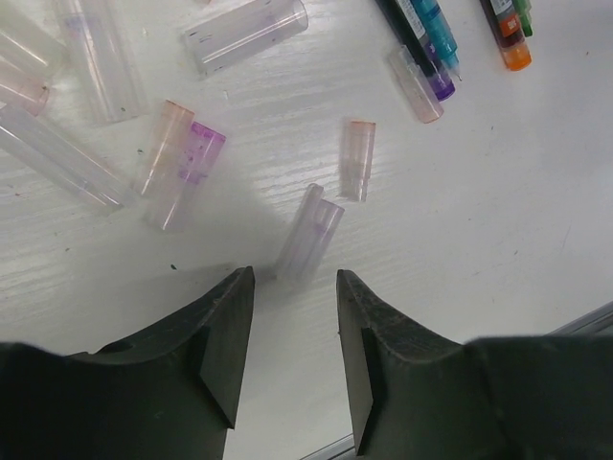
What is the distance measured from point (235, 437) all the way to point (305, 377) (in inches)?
1.78

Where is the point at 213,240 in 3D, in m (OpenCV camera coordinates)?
(-0.038, 0.002, 0.146)

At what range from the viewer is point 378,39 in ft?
0.476

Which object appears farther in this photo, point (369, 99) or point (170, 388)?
point (369, 99)

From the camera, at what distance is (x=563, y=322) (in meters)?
0.266

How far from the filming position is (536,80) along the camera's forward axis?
182 mm

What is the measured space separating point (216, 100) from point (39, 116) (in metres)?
0.054

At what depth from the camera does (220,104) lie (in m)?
0.131

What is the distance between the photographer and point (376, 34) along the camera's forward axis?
144 millimetres

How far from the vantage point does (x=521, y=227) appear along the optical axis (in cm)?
21.4

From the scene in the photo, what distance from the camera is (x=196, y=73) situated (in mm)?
125

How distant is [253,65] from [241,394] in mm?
143

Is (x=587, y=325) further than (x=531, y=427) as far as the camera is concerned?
Yes

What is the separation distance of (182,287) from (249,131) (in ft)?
0.217

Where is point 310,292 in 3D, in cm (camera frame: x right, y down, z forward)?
(0.1, 2.6, 17.3)

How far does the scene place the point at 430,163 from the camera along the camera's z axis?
0.174m

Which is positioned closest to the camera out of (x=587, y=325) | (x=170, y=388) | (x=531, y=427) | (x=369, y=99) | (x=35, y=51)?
(x=531, y=427)

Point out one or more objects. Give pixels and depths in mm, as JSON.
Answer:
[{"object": "white table", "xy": [479, 241], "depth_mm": 204}]
